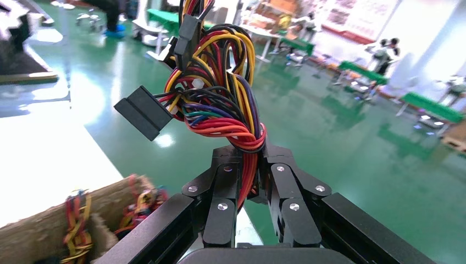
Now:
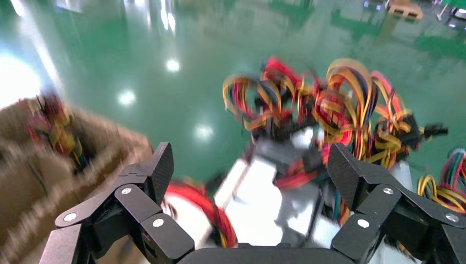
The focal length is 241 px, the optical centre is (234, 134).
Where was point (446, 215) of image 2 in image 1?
on the gripper
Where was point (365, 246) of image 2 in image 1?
on the gripper
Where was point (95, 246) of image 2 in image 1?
on the gripper
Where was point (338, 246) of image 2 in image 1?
on the gripper
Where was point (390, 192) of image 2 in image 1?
on the gripper
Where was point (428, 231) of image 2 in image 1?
on the gripper
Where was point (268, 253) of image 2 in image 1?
on the gripper
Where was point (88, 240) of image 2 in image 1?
on the gripper
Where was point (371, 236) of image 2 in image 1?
on the gripper
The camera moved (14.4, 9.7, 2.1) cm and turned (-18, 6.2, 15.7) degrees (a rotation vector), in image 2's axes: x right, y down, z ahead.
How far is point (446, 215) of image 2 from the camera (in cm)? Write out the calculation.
Match in image 1: it moves with the camera, so can't triangulate
Depth by eye ≈ 8.5 cm
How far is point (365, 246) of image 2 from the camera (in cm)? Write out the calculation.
Match in image 1: it moves with the camera, so can't triangulate
Depth by eye ≈ 6.8 cm
